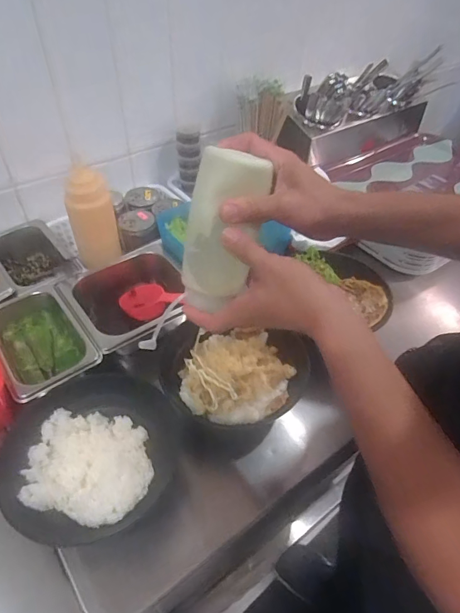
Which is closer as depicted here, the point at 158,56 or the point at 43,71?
the point at 43,71

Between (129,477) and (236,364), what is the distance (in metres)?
0.174

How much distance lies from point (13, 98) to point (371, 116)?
689 mm

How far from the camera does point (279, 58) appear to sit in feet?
2.976

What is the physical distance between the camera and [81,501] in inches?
16.47

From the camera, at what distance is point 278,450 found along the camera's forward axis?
1.658 ft

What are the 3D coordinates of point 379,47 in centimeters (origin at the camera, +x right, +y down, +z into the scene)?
(38.7, -66.9, 107.7)

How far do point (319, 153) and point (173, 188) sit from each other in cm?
31.2

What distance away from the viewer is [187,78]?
0.793 m

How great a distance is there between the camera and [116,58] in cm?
68.7

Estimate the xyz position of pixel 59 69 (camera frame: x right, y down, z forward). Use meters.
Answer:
(-0.261, -0.363, 0.647)

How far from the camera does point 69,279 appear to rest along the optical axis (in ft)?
2.046

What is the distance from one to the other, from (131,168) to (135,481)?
574mm

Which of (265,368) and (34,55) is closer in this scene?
(265,368)

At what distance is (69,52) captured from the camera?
64.0 cm

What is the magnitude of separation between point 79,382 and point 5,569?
0.199 meters

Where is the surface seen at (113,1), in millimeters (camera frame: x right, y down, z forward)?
(-173, -453, 629)

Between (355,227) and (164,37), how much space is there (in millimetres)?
543

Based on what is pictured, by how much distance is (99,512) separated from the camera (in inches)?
15.89

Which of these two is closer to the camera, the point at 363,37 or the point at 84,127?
the point at 84,127

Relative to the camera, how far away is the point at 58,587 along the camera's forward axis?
15.83 inches

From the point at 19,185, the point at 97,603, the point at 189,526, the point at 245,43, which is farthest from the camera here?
the point at 245,43

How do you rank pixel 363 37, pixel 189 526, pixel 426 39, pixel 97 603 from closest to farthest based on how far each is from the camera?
pixel 97 603, pixel 189 526, pixel 363 37, pixel 426 39
